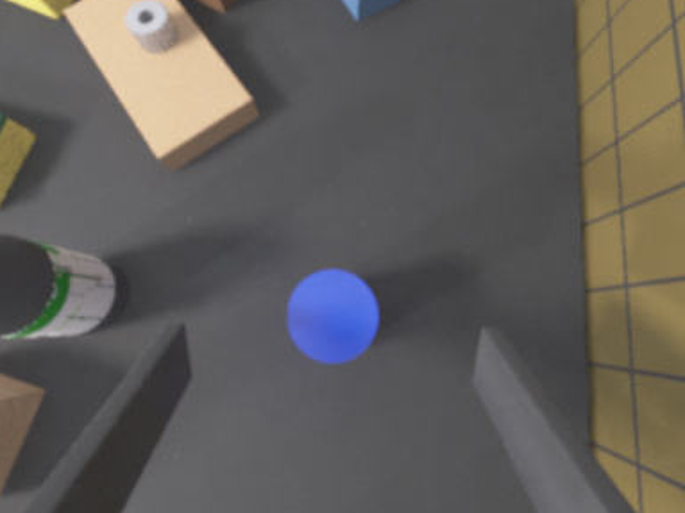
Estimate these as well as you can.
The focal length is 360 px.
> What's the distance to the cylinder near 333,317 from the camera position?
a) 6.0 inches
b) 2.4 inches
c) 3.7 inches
a
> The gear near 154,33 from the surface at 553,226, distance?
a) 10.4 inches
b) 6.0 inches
a
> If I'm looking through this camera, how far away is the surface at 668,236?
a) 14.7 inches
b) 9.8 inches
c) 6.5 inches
c
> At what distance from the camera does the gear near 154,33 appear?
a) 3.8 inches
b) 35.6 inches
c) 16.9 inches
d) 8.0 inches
d
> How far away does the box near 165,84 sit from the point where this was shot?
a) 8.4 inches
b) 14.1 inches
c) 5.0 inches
a
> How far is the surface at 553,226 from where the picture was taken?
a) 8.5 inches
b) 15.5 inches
a
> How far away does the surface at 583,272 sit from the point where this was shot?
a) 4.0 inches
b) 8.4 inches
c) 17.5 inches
b
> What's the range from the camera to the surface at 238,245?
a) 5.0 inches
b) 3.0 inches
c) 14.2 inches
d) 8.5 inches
d
